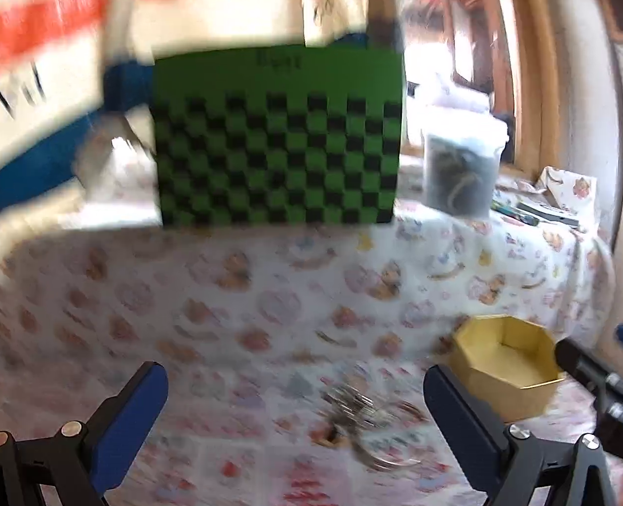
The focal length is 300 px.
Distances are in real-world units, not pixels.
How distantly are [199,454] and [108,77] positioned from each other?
11.36 inches

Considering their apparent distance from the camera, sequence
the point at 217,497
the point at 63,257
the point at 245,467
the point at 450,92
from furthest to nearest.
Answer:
the point at 450,92 → the point at 63,257 → the point at 245,467 → the point at 217,497

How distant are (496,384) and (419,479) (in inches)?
3.98

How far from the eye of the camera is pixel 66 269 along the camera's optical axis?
21.8 centimetres

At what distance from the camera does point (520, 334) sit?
0.910ft

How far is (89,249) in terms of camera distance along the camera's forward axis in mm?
218

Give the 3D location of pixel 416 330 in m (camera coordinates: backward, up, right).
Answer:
(-0.287, -0.076, 0.107)

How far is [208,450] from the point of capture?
0.560 ft

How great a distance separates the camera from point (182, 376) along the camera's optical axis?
242 mm

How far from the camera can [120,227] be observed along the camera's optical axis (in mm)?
219

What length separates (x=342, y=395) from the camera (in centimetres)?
24.0

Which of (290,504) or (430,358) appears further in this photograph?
(430,358)

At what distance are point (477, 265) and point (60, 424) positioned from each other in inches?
16.30

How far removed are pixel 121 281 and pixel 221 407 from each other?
0.141 m

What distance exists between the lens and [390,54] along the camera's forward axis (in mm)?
176

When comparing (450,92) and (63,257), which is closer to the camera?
(63,257)

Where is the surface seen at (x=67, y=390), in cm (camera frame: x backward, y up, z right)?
(-19.8, -12.8, -23.4)

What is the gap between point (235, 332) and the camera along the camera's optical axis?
26.3 cm

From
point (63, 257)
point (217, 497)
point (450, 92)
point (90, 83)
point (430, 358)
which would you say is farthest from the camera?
point (450, 92)

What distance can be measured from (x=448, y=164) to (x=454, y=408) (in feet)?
0.808

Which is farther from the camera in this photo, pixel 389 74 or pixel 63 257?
pixel 63 257

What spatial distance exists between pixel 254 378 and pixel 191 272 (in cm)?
10.9

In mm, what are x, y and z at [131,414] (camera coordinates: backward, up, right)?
(-69, -47, -53)
